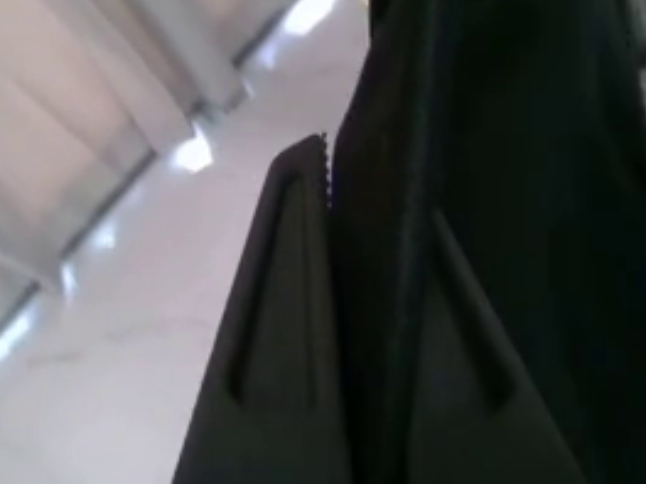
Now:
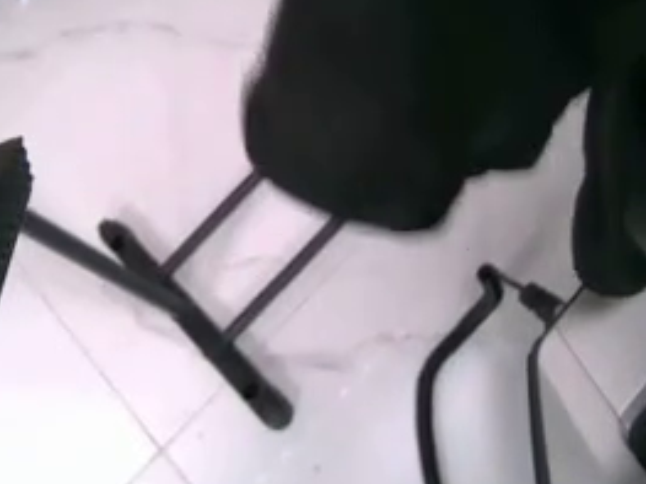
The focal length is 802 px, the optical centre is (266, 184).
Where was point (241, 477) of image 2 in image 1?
out of view
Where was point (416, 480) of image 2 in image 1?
out of view
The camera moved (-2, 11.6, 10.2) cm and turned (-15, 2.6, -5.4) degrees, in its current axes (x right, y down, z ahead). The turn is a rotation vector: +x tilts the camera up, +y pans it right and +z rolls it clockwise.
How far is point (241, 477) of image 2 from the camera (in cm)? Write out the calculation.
Same point in image 1: out of view, so can't triangulate
Depth by eye: about 100.9 cm
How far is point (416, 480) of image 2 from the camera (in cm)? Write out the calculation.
Same point in image 1: out of view, so can't triangulate
Depth by eye: about 94.5 cm
